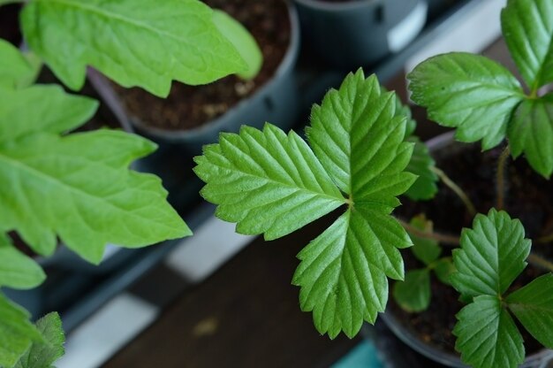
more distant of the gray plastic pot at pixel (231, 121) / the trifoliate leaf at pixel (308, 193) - the gray plastic pot
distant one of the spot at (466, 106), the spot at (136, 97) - the spot at (136, 97)
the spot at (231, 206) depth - 312 millimeters
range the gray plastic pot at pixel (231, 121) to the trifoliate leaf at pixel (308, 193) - 184 millimeters
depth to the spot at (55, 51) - 270 millimeters
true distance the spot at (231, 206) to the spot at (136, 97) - 219 millimeters
